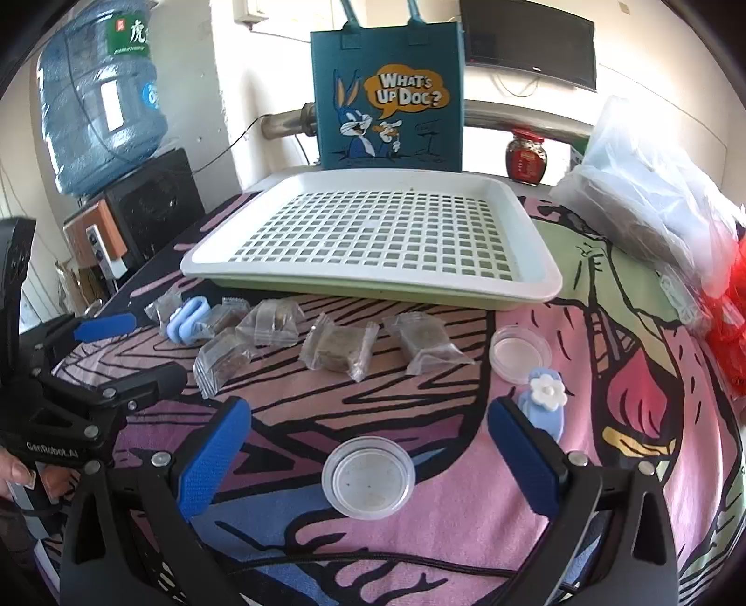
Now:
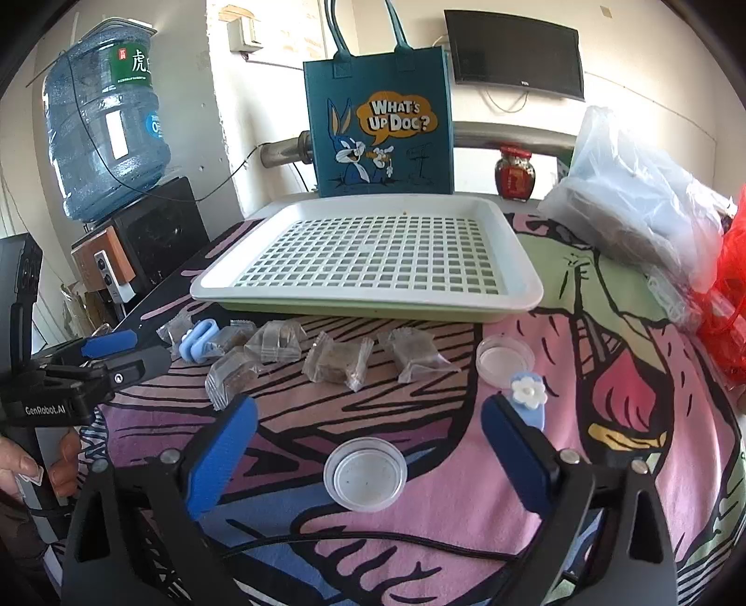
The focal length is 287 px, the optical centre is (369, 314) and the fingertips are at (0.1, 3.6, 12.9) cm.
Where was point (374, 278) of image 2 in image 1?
[379, 256]
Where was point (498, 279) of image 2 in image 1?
[512, 265]
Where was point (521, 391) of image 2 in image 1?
[541, 390]
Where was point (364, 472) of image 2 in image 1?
[366, 474]
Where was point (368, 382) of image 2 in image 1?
[372, 371]
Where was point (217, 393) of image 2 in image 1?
[206, 379]
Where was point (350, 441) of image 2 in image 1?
[352, 440]
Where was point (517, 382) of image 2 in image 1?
[536, 380]
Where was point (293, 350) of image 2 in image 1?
[289, 333]
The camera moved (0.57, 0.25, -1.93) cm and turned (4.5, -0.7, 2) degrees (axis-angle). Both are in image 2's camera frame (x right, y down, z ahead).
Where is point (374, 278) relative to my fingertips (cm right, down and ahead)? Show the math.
Same point in image 1: (379, 256)
Lens distortion: small
With the camera's turn undone = (379, 256) rotated by (-4.5, 0.7, -2) degrees = (381, 279)
Disparity in x = 381 − 374 = 7 px, too small to triangulate
Depth by eye ≈ 26.2 cm
Right of the camera = (x − centre x) × depth / focal length = (374 − 369) × 26.2 / 287 = 0.5 cm
Down from the camera = (y − centre y) × depth / focal length = (278 − 314) × 26.2 / 287 = -3.3 cm
Offset = (right, down, depth) − fingertips = (0.5, -3.3, 26.2) − (0.1, 3.6, 12.9) = (0.4, -6.9, 13.3) cm
Between the fingers? no
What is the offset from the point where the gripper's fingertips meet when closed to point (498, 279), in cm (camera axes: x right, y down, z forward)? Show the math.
Same point in image 1: (512, 265)
Lens distortion: too large to triangulate
Depth by eye ≈ 24.2 cm
Right of the camera ≈ 11.8 cm
Down from the camera ≈ -3.2 cm
Offset = (right, down, depth) − fingertips = (11.8, -3.2, 24.2) − (0.1, 3.6, 12.9) = (11.7, -6.8, 11.3) cm
Between the fingers? no
